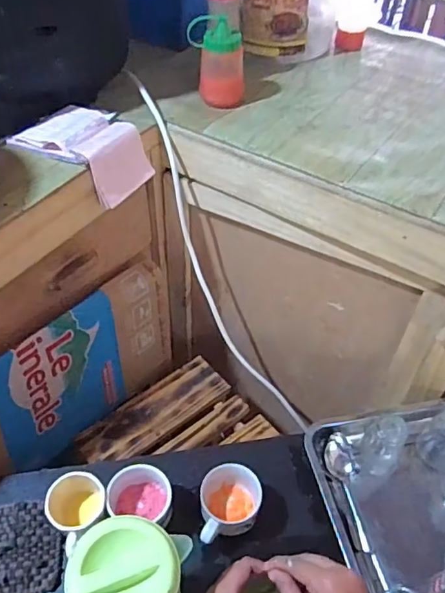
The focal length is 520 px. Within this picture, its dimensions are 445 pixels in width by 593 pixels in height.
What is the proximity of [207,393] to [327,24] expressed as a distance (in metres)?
0.758

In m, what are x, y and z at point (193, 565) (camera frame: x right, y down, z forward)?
(-0.039, 0.361, 0.663)

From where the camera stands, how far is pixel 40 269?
789mm

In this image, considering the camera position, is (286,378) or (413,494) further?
(286,378)

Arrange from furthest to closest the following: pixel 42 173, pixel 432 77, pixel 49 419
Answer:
1. pixel 432 77
2. pixel 49 419
3. pixel 42 173

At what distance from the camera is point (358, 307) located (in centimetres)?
89.6

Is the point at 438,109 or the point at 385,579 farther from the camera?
the point at 438,109

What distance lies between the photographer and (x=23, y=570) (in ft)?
2.096

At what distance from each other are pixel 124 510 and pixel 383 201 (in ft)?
1.830

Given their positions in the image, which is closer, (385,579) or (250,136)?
(385,579)

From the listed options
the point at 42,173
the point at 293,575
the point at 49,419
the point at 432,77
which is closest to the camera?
the point at 293,575

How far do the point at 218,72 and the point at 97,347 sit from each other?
0.500m

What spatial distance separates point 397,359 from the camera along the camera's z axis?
0.893m

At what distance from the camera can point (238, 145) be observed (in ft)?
2.697

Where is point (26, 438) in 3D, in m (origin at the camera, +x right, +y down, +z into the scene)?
(-0.321, 0.233, 0.812)

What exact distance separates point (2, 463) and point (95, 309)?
0.955 ft

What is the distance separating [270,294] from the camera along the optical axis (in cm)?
98.1

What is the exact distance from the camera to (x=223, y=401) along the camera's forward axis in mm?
1024

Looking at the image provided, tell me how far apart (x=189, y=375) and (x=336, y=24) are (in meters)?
0.743

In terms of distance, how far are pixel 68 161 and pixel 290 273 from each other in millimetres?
411

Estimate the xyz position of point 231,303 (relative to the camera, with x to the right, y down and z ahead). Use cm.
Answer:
(1.8, 1.7, 105.8)

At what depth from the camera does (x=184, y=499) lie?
0.739 metres

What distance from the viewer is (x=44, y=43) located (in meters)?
0.774
